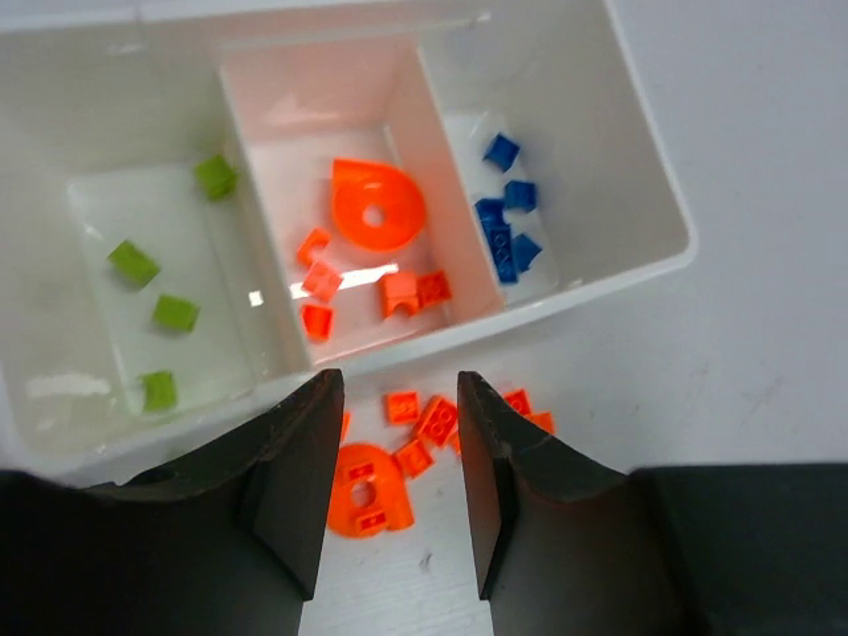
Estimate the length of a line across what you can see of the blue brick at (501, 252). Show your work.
Physical size ≈ 3.2 cm
Endpoints: (497, 226), (507, 283)
Size in pixels = √((507 - 497)² + (283 - 226)²) = 58 px
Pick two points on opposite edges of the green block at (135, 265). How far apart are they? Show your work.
Physical size ≈ 2.0 cm
Endpoints: (117, 247), (150, 280)
Size in pixels = √((150 - 117)² + (280 - 247)²) = 47 px
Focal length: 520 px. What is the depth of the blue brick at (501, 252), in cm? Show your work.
Distance from the camera = focal length · physical size / size in pixels = 520 · 3.2 / 58 = 28.7 cm
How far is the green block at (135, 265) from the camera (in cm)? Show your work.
Distance from the camera = focal length · physical size / size in pixels = 520 · 2.0 / 47 = 22.1 cm
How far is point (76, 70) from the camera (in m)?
0.185
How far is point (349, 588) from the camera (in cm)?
25.5
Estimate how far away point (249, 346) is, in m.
0.255
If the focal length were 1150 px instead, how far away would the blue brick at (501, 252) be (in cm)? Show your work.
Distance from the camera = focal length · physical size / size in pixels = 1150 · 3.2 / 58 = 63.4 cm
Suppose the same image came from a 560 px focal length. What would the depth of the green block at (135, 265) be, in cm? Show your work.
Distance from the camera = focal length · physical size / size in pixels = 560 · 2.0 / 47 = 23.8 cm
